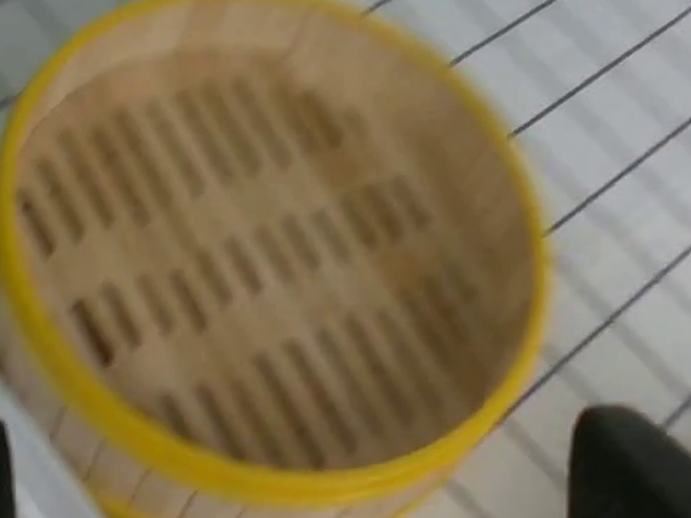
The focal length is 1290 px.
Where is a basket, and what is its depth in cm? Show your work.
Pixel: (263, 276)
Opposite edges: (86, 30), (433, 488)
Apparent size = sqrt((433 - 86)**2 + (488 - 30)**2) = 575 px
Actual size ~ 22.1 cm
Distance = focal length * actual size / apparent size = 1290 * 22.1 / 575 = 49.6 cm
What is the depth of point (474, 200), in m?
0.553
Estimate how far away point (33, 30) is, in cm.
59.1
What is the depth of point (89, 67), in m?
0.533
